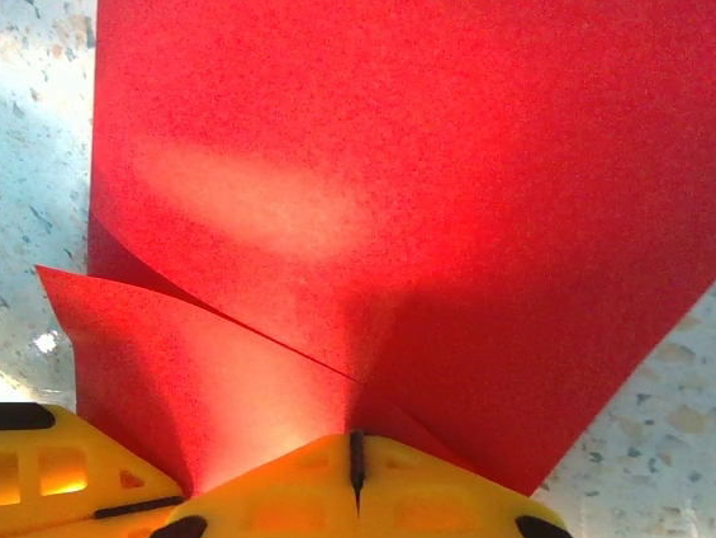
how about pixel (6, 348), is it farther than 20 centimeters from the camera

nope

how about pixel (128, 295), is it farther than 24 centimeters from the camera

nope

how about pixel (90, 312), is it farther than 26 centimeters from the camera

nope

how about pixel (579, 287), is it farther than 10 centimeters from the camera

nope

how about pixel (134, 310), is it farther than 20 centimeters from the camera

nope

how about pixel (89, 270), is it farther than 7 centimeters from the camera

yep

